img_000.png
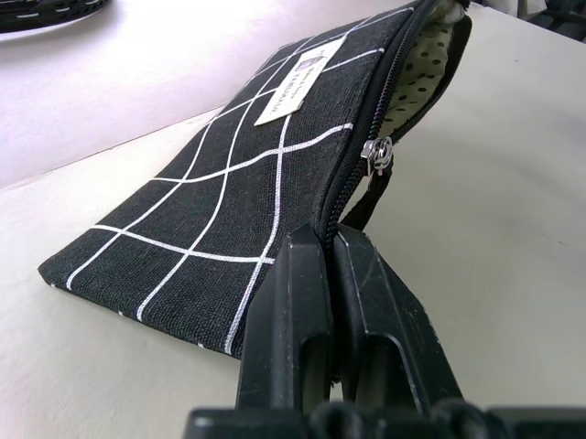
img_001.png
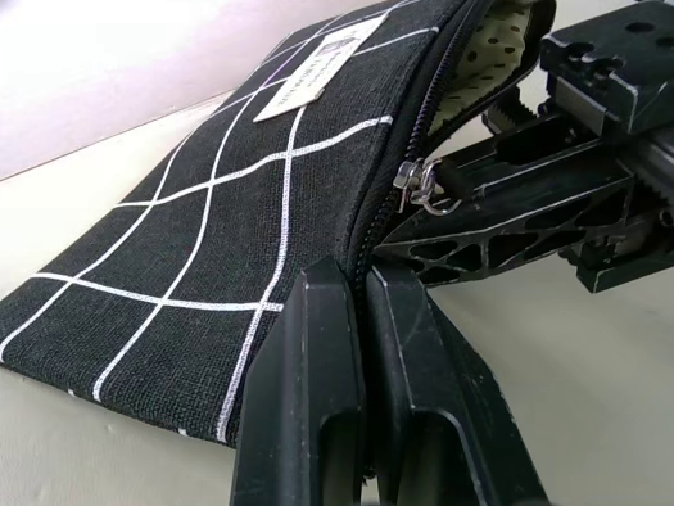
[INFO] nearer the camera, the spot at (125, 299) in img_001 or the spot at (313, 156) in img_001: spot at (313, 156) in img_001
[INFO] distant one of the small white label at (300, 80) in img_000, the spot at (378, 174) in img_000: small white label at (300, 80) in img_000
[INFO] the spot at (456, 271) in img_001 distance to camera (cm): 12
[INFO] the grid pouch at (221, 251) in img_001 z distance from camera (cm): 14
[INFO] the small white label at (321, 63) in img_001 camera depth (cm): 16
